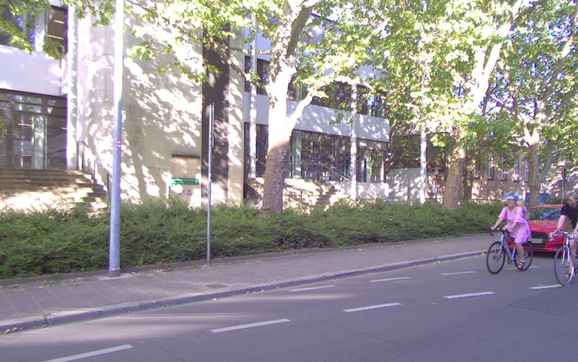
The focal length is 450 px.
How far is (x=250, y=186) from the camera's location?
20986 millimetres

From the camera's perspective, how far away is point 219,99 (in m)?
19.1

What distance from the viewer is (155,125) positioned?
1713 cm

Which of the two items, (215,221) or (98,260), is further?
(215,221)

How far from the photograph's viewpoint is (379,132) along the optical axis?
34324mm

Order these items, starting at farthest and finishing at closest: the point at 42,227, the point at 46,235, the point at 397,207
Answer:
1. the point at 397,207
2. the point at 42,227
3. the point at 46,235

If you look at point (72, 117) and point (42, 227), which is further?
point (72, 117)

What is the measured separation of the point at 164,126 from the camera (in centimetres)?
1738

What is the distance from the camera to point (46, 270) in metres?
7.45

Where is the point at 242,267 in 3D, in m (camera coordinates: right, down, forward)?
(-0.93, 1.66, 8.93)

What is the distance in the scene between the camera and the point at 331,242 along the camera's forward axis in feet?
39.4

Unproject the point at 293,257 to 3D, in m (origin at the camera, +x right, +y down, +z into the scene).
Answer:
(0.09, 1.70, 10.36)

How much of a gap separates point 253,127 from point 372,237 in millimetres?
9902

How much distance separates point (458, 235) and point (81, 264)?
12.9 m

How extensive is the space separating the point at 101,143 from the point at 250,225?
8.53 metres

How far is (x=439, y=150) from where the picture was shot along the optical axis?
4673 cm

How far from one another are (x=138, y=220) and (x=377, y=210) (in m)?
8.88

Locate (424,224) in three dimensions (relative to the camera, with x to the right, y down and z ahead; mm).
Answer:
(4527, 1392, 15287)

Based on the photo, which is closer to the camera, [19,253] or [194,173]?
[19,253]

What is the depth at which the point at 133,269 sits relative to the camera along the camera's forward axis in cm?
824

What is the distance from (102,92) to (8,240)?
33.0 feet

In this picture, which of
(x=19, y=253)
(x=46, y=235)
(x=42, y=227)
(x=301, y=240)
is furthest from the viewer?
(x=301, y=240)

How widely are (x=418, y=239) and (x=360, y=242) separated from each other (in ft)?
9.32
